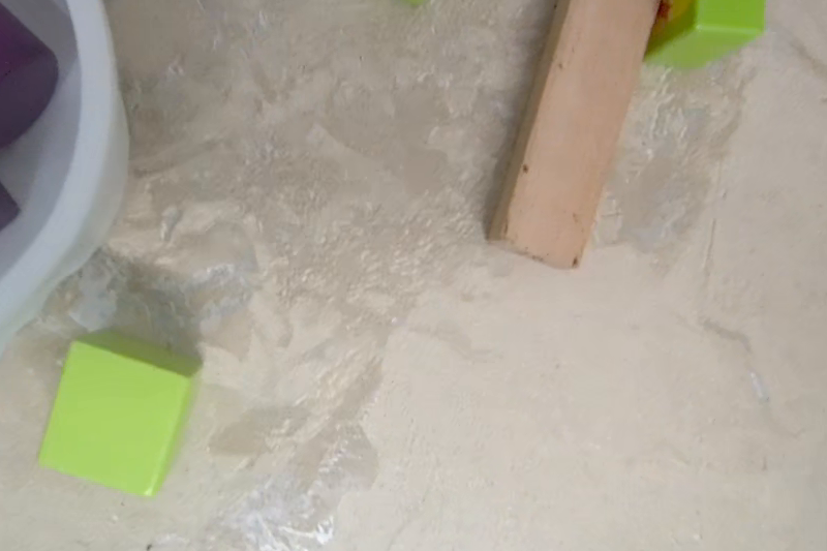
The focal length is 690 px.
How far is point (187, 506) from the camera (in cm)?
20.0
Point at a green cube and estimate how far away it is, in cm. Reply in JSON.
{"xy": [121, 410], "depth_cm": 16.6}
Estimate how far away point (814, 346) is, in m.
0.216
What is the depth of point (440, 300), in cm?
20.3
